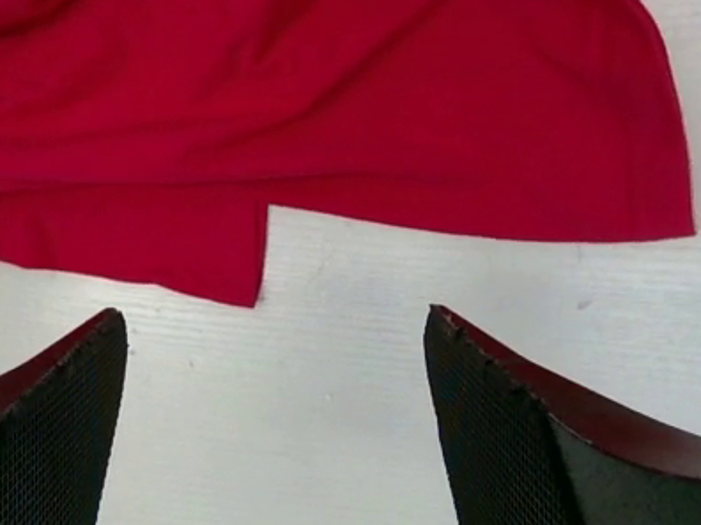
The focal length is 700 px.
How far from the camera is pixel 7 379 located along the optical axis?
0.328ft

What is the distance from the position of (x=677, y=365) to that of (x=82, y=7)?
11.89 inches

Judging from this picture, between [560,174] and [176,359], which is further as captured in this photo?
[176,359]

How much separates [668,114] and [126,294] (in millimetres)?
256

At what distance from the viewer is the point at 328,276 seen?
32.2 cm

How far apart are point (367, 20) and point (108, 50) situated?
4.72 inches

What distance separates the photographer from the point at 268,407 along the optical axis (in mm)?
343

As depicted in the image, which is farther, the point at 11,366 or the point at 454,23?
the point at 11,366

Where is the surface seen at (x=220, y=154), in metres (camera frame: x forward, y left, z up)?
(0.304, 0.058, 0.048)

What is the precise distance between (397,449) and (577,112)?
170mm

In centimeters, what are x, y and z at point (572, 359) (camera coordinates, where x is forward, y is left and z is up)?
(30.9, -9.4, -4.1)

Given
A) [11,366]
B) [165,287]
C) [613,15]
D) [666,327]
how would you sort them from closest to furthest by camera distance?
1. [613,15]
2. [666,327]
3. [165,287]
4. [11,366]

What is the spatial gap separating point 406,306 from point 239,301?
3.11 inches

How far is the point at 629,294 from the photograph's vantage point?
0.30 meters

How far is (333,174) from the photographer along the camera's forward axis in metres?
0.31

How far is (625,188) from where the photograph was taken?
0.936ft

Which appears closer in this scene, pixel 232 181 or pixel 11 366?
pixel 232 181

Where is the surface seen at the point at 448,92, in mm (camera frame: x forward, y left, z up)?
(290, -40, 71)

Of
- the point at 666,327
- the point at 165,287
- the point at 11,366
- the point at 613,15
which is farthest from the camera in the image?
the point at 11,366

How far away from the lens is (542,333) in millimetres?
309

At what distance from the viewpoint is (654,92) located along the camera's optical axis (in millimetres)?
273

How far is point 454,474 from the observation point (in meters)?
0.13

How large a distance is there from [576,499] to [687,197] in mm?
233
